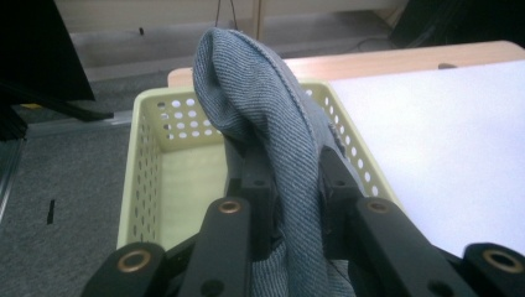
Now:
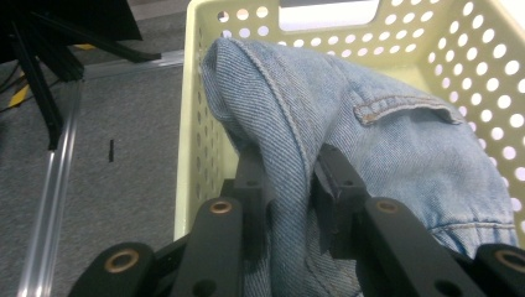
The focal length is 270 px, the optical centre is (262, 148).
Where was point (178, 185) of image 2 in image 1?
[120, 227]
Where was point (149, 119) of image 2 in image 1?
[96, 177]
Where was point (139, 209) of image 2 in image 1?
[78, 274]
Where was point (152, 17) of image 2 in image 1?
[107, 79]
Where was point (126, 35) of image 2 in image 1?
[78, 95]
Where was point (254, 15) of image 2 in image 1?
[185, 104]
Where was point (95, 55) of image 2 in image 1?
[42, 114]
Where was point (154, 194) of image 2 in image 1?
[97, 256]
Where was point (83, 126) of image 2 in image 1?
[20, 187]
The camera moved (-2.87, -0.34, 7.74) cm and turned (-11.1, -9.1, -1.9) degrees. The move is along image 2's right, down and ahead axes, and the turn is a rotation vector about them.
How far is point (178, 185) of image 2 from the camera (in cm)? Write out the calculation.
Same point in image 1: (120, 227)
Lens distortion: small
Without the rotation = (120, 227) rotated by (11.1, 9.1, 1.9) degrees = (173, 166)
Shift in y = 166 - 185 = -19 px
Pixels from centre = 166 - 148 = 18 px
Depth = (focal length · move down - pixels from centre · move ahead) / shift = (270 · (-0.34) - 18 · 7.74) / (-19) = (-91.8 - 139.32) / (-19) = -231.12 / (-19) = 12.2 cm
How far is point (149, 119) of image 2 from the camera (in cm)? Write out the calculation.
Same point in image 1: (96, 177)
Lens distortion: small
Without the rotation = (96, 177) rotated by (11.1, 9.1, 1.9) degrees = (150, 120)
Shift in x = 150 - 149 = 1 px, too small to triangulate
Depth by eye ≈ 106.3 cm
